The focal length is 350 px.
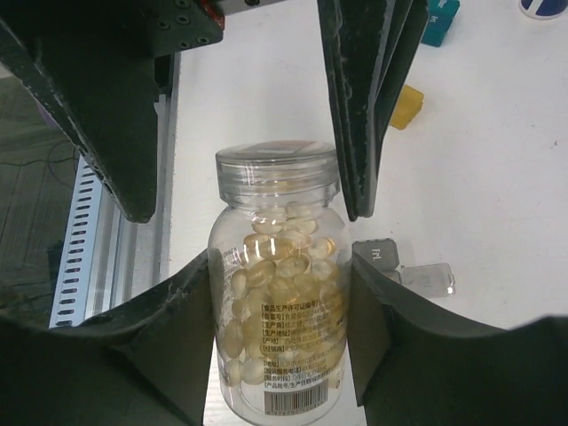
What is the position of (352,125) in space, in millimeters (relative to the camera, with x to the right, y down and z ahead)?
(19, -25, 96)

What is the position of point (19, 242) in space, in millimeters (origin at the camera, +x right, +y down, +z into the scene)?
(-819, 84, 1055)

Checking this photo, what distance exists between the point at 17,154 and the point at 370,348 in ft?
4.847

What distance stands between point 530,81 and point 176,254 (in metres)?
0.434

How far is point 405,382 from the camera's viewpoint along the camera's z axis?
0.232 ft

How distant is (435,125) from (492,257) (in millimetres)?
153

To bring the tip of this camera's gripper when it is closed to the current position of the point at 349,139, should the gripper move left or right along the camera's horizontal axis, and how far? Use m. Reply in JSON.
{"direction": "right", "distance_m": 0.020}

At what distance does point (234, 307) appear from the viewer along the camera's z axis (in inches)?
4.34

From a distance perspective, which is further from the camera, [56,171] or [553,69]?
[56,171]

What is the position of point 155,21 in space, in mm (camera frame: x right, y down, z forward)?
(-52, -78, 137)

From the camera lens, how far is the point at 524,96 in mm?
377

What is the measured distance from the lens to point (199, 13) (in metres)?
0.133

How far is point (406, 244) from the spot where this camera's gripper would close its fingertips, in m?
0.217

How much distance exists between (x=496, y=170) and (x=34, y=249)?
1.193m

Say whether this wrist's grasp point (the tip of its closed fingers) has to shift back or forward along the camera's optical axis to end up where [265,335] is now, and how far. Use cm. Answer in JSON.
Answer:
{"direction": "back", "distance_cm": 4.2}

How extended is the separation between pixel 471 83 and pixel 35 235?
1197 mm

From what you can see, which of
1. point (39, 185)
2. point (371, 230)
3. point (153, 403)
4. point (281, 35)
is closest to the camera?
point (153, 403)

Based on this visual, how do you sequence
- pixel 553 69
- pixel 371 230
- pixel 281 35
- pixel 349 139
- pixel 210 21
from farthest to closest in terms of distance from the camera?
pixel 281 35, pixel 553 69, pixel 371 230, pixel 210 21, pixel 349 139

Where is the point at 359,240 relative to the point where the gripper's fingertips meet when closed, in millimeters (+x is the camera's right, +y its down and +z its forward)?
(74, 7, 190)

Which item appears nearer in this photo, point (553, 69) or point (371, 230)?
point (371, 230)

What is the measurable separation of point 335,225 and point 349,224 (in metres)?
0.239

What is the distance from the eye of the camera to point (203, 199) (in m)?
0.381

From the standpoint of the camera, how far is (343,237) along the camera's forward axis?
0.380 ft

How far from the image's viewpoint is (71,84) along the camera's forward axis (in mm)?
117

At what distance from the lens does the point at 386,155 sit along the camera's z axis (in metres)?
0.371

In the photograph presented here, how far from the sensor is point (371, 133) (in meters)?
0.098
